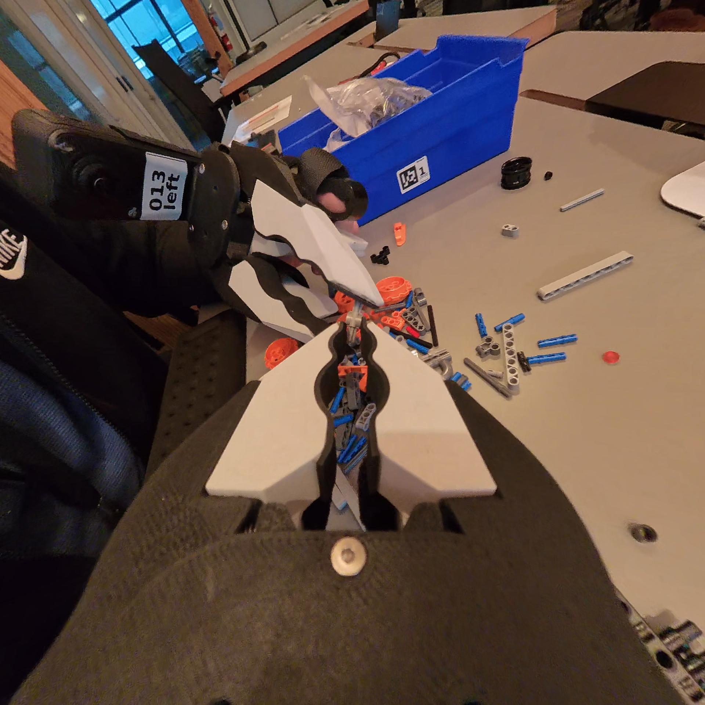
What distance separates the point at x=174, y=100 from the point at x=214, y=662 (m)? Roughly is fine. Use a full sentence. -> The vector from the point at x=174, y=100 to the point at x=214, y=662 has a length of 7.17 metres.
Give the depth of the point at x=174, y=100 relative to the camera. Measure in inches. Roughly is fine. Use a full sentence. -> In this image, the depth of the point at x=174, y=100 is roughly 196 inches.
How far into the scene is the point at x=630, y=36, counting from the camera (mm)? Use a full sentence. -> The estimated depth of the point at x=630, y=36 from the camera is 437 millimetres.
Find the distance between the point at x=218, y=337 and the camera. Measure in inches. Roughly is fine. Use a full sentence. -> The camera sees the point at x=218, y=337 at a depth of 14 inches.
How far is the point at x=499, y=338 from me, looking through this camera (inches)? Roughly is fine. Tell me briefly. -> The point at x=499, y=338 is at a depth of 9 inches.
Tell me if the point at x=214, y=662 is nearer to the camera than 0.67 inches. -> No.
